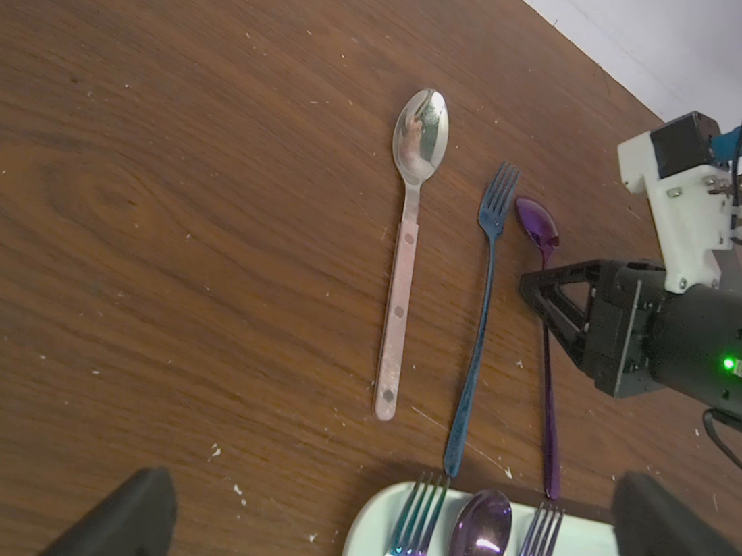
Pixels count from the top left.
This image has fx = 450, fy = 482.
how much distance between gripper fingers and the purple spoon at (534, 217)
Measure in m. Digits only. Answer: 0.314
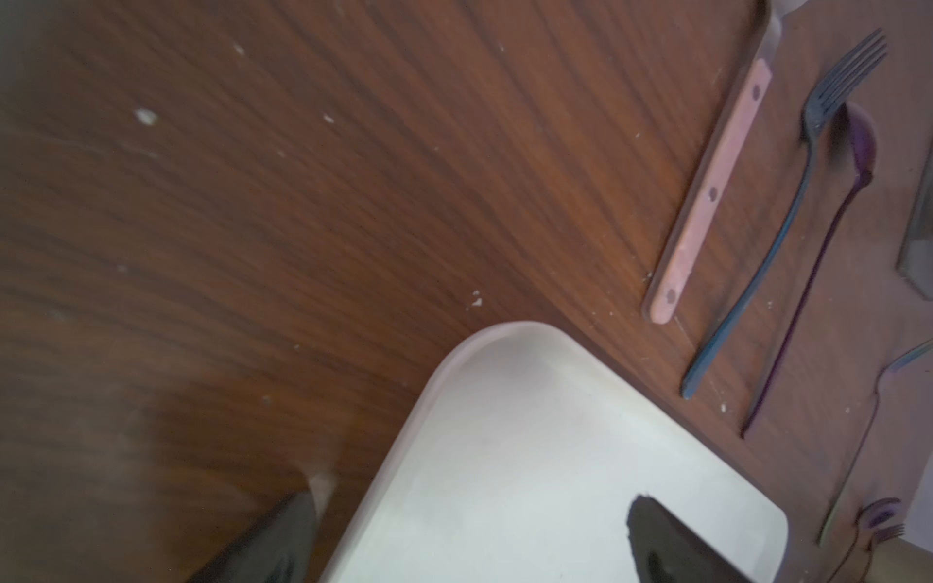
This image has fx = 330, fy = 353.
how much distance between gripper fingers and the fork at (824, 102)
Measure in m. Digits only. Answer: 0.295
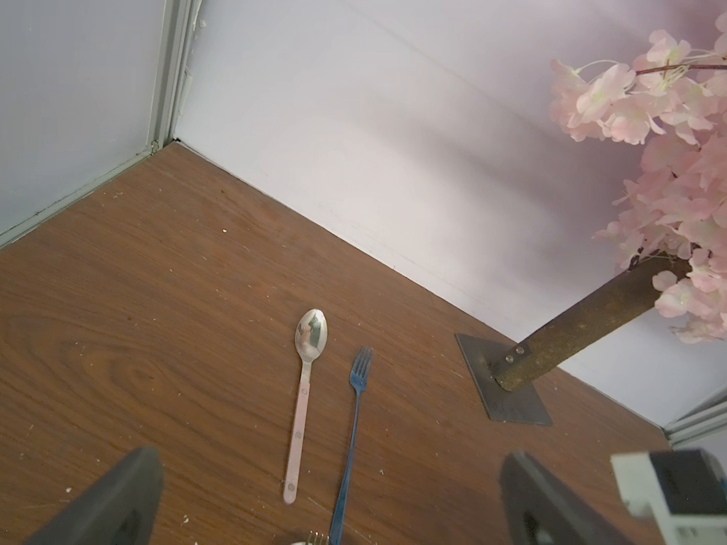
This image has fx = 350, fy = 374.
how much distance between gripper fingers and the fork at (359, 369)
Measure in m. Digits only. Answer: 0.397
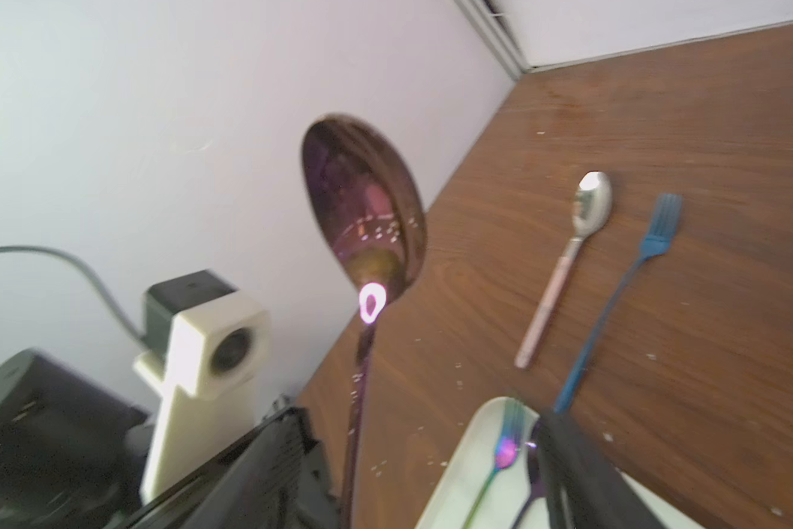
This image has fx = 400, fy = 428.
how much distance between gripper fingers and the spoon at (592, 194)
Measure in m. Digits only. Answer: 0.373
